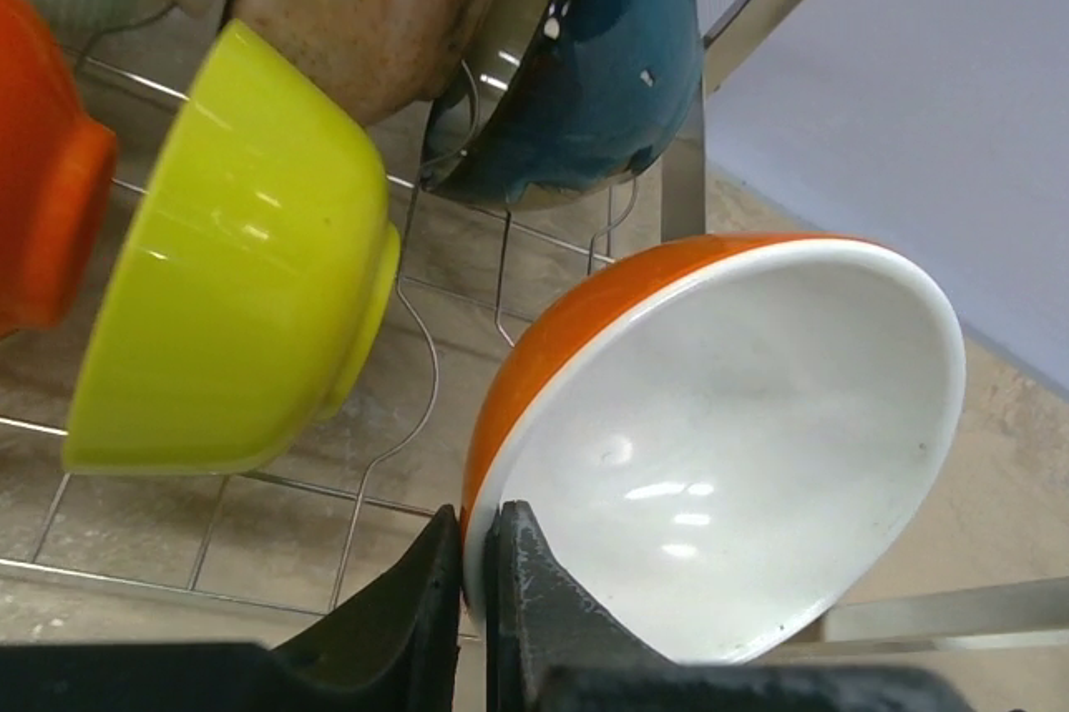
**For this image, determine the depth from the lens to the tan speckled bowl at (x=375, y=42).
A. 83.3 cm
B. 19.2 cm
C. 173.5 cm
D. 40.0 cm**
B

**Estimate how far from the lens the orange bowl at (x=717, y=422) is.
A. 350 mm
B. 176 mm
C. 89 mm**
B

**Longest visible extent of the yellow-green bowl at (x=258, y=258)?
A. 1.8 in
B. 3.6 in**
B

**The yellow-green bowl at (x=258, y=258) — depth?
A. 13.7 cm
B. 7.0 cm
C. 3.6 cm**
A

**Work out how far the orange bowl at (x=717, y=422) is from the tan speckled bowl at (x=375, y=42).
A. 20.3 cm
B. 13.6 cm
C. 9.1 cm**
B

